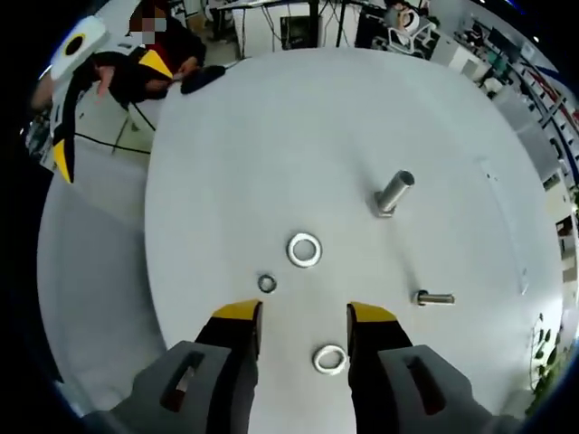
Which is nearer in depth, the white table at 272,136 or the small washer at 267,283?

The small washer.

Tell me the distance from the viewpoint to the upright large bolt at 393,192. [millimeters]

162 mm.

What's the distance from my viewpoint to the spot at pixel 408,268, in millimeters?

185 mm.

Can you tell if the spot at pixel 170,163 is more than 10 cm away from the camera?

Yes.

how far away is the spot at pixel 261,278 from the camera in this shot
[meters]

0.186 m.

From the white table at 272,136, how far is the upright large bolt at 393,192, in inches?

6.9 in.

